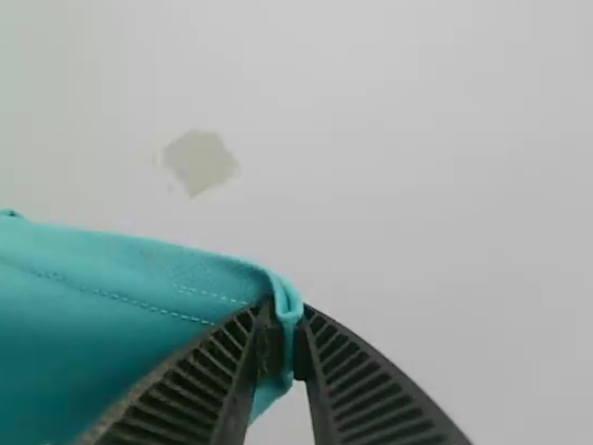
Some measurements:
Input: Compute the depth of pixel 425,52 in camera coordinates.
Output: 17.6 in
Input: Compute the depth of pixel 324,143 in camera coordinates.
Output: 18.1 in
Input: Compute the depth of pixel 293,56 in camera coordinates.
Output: 18.3 in
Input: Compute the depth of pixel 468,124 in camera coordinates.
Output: 17.4 in
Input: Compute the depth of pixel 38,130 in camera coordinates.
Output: 19.5 in
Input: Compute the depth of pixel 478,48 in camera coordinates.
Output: 17.3 in
